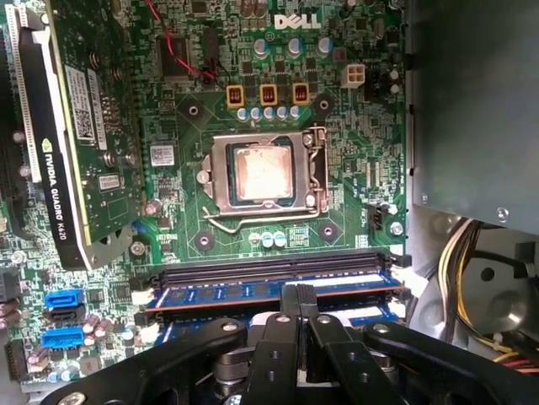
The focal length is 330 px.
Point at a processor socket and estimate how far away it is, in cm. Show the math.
Pixel: (270, 175)
Endpoints: (203, 186), (327, 175)
Apparent size = √((327 - 203)² + (186 - 175)²) = 124 px
Real size ≈ 7.3 cm
Distance from the camera = focal length × real size / apparent size = 330 × 7.3 / 124 = 19.4 cm
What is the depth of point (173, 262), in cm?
19.8
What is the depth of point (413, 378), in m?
0.102
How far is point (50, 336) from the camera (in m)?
0.195
